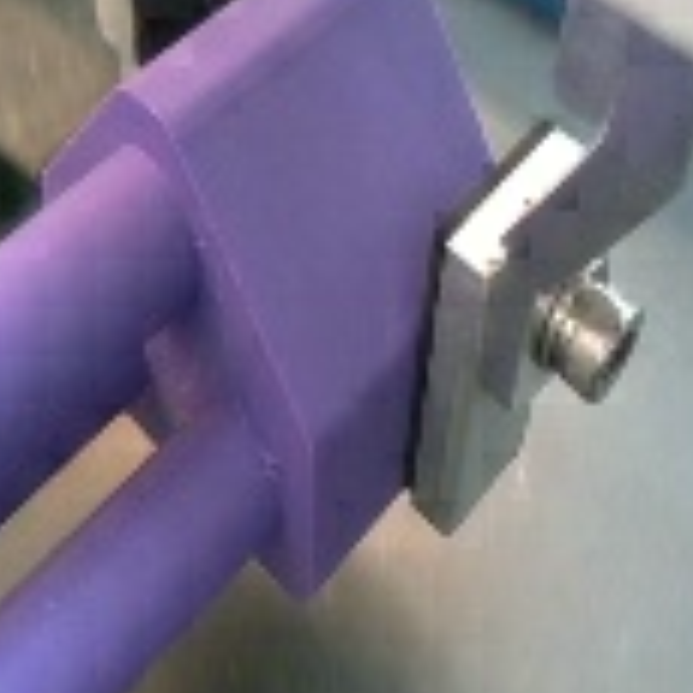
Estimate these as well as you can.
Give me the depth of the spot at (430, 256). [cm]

11.8 cm

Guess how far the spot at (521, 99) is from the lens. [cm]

25.0 cm

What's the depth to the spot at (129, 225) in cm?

10.8 cm

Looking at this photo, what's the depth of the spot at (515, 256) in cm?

10.8 cm

